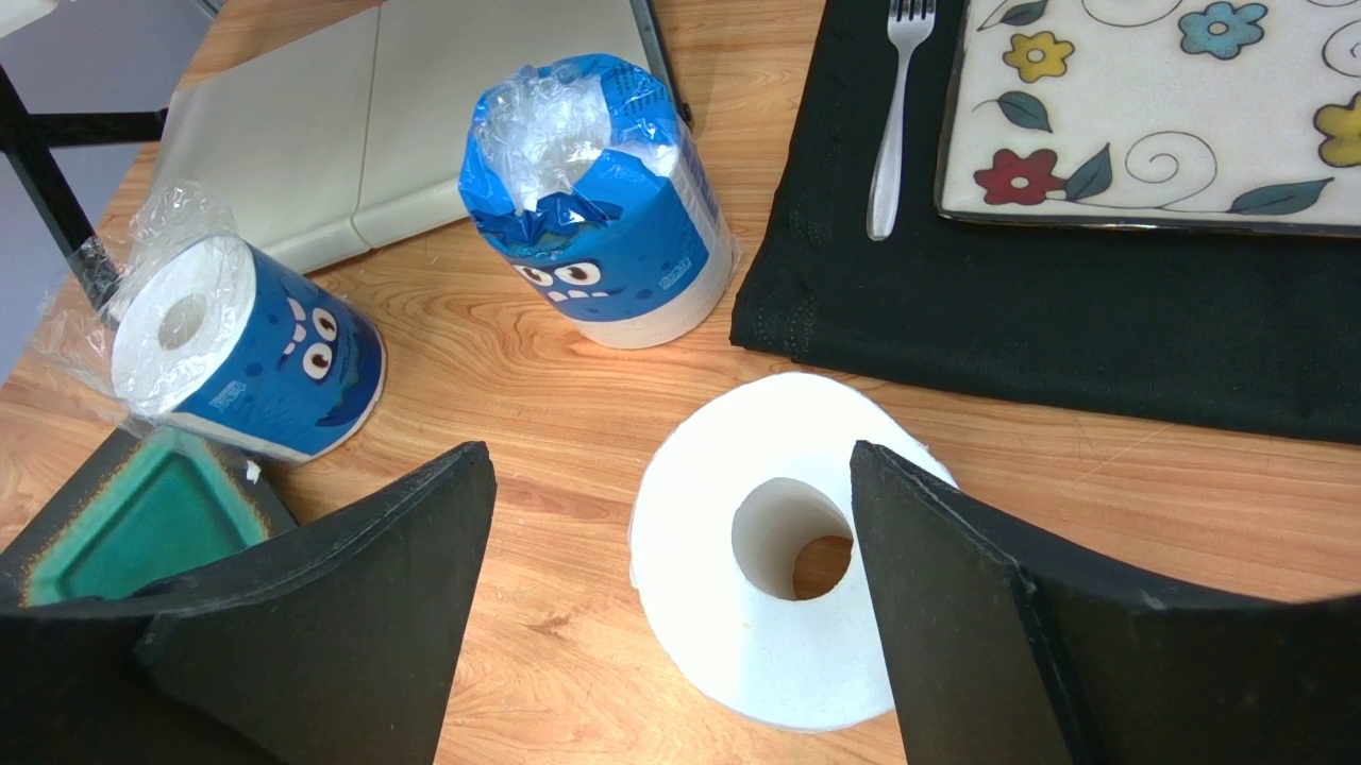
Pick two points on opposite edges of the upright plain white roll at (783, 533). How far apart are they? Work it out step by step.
Actual span: about 10.8 cm
Edge pixels: (735, 711), (825, 379)
Span in pixels = sqrt((825 - 735)^2 + (711 - 379)^2) = 344 px
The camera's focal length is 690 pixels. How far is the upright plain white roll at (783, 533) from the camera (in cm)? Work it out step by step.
Depth = focal length * actual span / span in pixels = 690 * 10.8 / 344 = 21.7 cm
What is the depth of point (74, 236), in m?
0.522
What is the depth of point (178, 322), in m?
0.380
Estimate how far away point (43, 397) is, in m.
0.573
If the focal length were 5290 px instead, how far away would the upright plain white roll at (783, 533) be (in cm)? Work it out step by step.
Depth = focal length * actual span / span in pixels = 5290 * 10.8 / 344 = 166.1 cm
